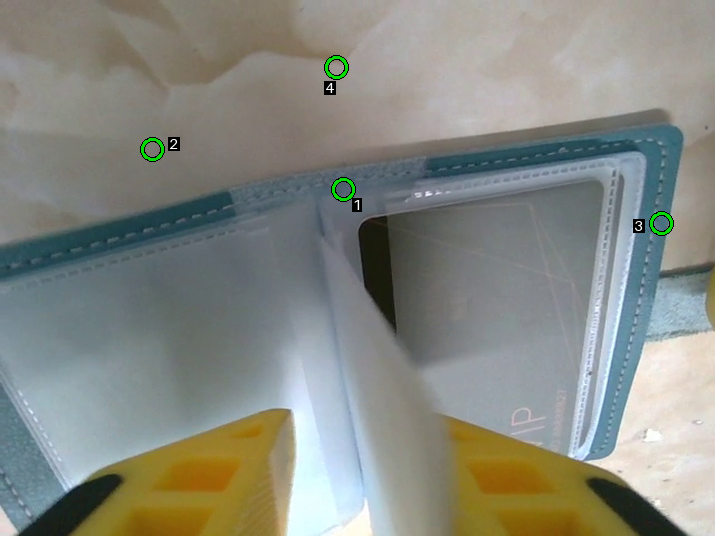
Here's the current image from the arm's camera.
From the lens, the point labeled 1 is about 91 millimetres away.
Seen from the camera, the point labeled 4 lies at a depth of 86 millimetres.
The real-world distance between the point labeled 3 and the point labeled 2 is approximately 117 millimetres.
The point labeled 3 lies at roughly 104 millimetres from the camera.
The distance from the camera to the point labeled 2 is 88 millimetres.
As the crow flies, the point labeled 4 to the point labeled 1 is 24 millimetres.
